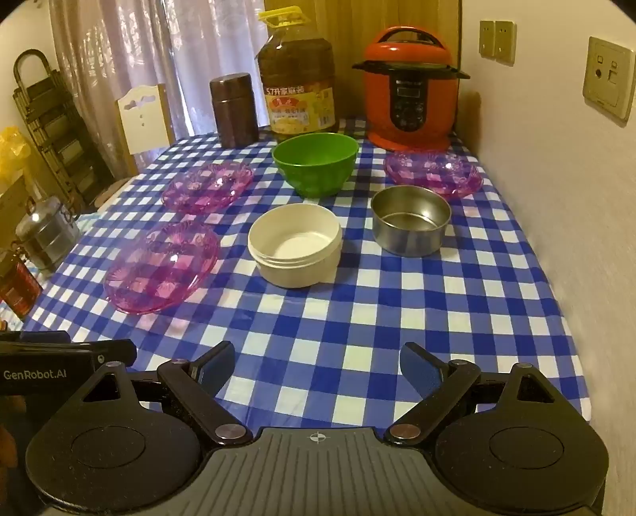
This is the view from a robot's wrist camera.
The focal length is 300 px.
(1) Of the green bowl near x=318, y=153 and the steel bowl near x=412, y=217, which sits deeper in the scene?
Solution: The green bowl
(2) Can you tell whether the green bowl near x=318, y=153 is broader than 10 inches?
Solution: No
